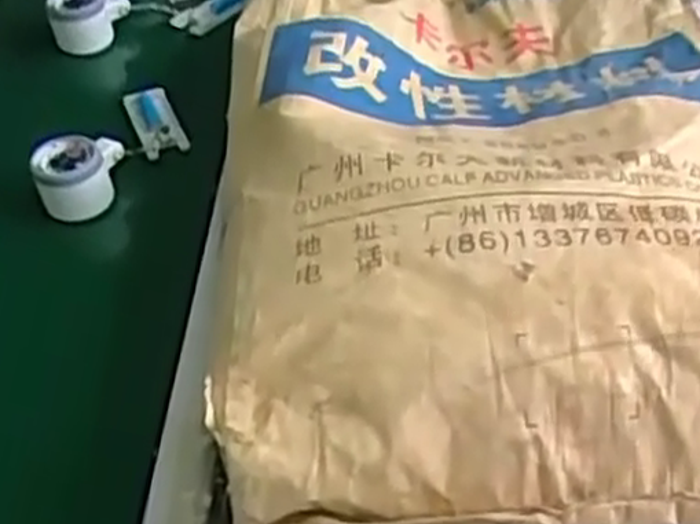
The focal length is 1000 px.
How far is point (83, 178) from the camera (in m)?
0.843
